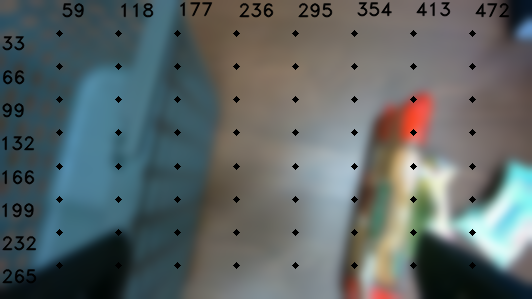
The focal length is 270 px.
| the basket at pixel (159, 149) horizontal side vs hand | left |
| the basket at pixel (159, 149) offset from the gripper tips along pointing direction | 0.115 metres |
